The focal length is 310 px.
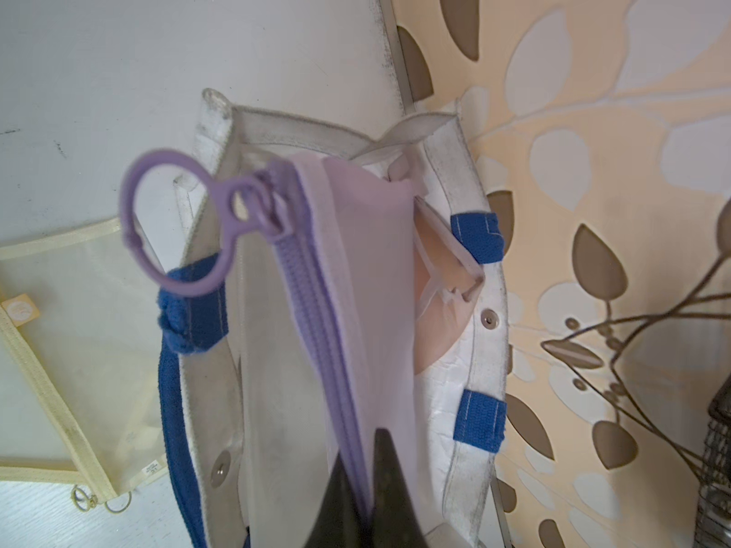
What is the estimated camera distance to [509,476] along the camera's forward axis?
613mm

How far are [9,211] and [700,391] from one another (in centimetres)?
65.2

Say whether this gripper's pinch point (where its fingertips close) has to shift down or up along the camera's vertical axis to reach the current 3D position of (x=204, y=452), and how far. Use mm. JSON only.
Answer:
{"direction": "down", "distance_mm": 23}

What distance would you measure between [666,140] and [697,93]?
0.111 feet

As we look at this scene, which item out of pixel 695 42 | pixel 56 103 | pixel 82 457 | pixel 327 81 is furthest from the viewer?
pixel 327 81

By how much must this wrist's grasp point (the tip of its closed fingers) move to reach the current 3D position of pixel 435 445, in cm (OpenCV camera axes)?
(5.9, 8.5, 16.3)

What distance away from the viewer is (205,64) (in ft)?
1.039

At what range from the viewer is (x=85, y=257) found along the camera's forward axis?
0.283 meters

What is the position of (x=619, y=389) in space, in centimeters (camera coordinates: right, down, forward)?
(30.7, 13.1, 36.9)

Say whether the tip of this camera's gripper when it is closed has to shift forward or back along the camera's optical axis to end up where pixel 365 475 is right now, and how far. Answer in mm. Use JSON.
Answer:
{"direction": "back", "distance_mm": 22}

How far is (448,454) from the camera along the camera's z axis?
25.1 centimetres

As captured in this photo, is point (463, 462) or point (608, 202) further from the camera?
point (608, 202)

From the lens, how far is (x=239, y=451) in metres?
0.155

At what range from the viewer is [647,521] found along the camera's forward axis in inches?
15.80

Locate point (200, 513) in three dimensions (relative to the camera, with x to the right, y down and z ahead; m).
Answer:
(-0.073, 0.099, 0.136)

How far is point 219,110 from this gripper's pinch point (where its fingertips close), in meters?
0.126

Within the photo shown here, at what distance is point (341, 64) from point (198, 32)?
6.26 inches

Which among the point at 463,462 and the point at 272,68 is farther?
the point at 272,68

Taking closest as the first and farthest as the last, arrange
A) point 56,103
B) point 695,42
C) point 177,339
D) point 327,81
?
point 177,339
point 695,42
point 56,103
point 327,81

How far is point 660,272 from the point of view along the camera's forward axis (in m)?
0.294

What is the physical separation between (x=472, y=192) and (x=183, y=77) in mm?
307

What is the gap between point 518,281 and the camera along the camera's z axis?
430 mm

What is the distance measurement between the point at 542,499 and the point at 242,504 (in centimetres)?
61.1

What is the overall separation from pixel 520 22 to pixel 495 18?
30 mm

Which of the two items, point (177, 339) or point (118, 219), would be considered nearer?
point (177, 339)

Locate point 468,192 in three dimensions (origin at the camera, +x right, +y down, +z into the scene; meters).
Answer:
(0.071, -0.053, 0.210)

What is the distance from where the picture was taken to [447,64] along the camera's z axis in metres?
0.395
